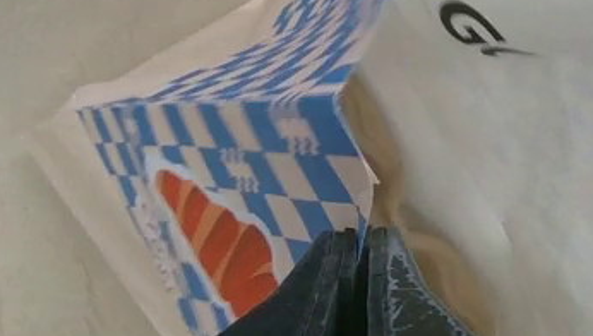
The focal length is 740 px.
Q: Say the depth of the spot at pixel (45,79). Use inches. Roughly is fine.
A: 15
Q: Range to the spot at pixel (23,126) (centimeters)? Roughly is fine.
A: 38
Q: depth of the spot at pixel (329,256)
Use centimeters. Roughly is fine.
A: 12
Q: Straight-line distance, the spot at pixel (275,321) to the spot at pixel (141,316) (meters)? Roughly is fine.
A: 0.32
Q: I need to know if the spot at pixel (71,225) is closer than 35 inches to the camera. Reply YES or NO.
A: YES.
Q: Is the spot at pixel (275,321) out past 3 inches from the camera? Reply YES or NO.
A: YES.
